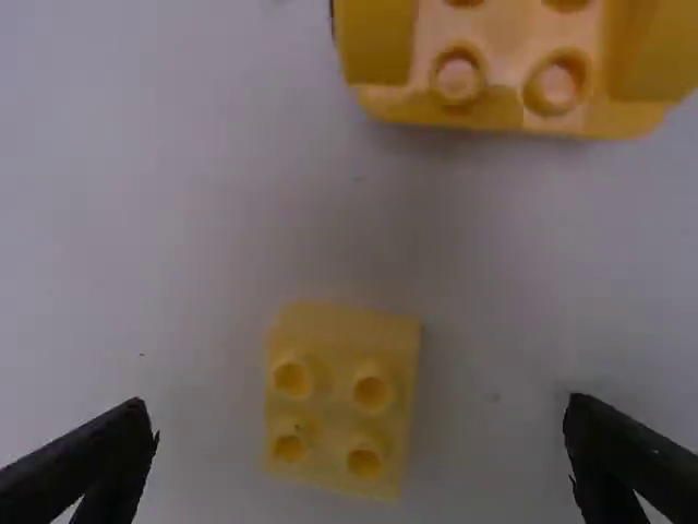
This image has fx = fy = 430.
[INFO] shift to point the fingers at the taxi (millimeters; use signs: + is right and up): [24, 65]
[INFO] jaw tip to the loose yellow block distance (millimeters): 7
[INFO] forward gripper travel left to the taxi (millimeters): 5
